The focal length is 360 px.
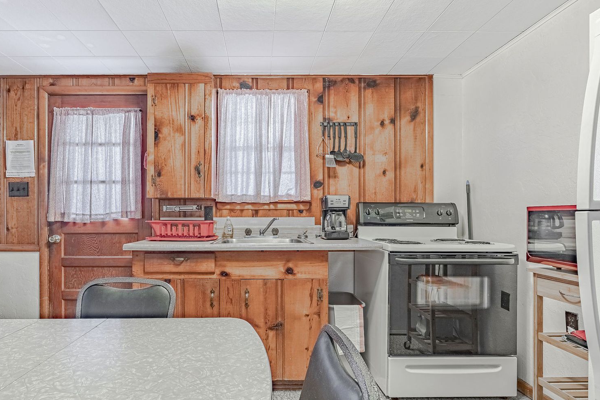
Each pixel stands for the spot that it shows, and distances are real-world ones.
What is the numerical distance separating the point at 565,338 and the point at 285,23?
2.16 meters

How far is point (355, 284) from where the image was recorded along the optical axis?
2.94 meters

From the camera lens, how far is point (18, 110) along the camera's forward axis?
2.89 metres

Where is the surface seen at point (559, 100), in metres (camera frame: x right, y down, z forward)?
(1.43, -0.54, 2.13)

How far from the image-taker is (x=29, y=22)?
213 centimetres

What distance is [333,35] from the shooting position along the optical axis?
241 cm

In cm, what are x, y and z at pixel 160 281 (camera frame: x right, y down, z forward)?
(-58, 34, 143)

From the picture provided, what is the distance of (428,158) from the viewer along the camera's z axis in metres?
3.10

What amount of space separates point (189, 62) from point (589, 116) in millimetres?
2492

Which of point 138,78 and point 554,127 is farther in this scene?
point 138,78

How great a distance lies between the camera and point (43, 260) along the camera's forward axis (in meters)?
2.83

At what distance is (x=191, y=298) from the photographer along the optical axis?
222cm

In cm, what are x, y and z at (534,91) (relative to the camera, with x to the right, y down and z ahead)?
(141, -65, 231)

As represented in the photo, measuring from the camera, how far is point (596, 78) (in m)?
1.04

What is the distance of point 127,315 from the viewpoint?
1.39 meters

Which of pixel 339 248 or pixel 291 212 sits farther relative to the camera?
pixel 291 212

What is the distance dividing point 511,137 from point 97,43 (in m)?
2.84

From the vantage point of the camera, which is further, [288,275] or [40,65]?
[40,65]

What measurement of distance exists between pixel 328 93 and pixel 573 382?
2.43m

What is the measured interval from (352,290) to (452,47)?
6.36 ft

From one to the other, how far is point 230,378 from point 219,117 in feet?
8.12
